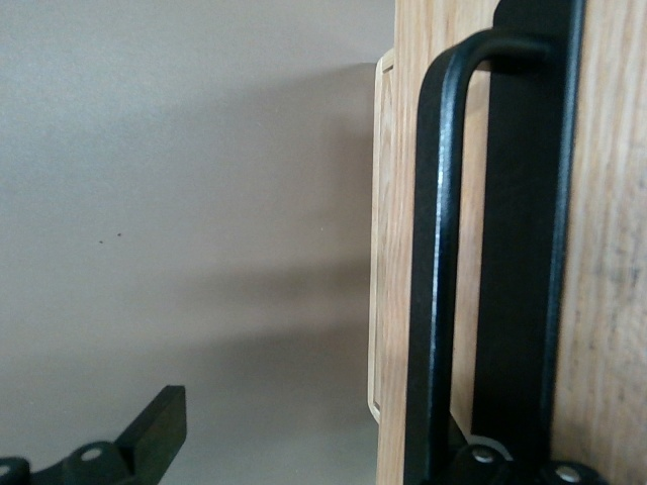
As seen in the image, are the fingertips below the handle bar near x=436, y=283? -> Yes.
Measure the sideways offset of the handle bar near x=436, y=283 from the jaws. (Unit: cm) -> 4.0 cm to the right, approximately.
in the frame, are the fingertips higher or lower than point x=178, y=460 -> The fingertips are higher in the frame.
